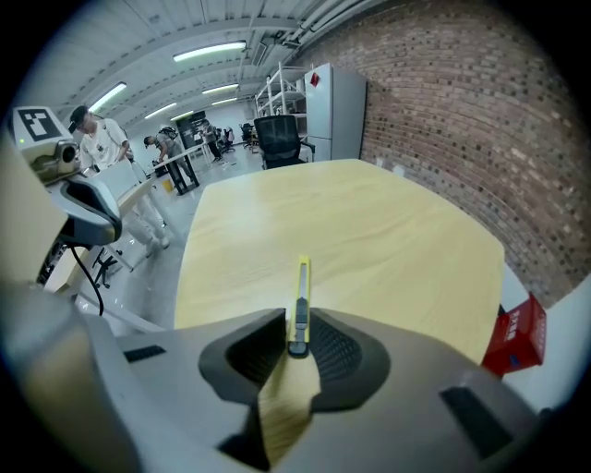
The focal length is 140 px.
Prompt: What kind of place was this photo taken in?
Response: An indoor workshop or office space

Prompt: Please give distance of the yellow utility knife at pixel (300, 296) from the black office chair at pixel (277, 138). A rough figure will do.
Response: Around 1682 mm, point to point.

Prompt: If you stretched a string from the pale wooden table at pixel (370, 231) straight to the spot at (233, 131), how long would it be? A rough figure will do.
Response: 7026 mm

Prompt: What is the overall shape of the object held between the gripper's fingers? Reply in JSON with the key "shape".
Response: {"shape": "long and narrow"}

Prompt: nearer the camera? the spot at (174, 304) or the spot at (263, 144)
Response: The spot at (174, 304) is in front.

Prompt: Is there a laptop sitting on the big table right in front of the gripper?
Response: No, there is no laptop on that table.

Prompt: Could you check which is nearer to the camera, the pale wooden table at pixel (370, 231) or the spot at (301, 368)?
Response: It looks like the spot at (301, 368) is nearer.

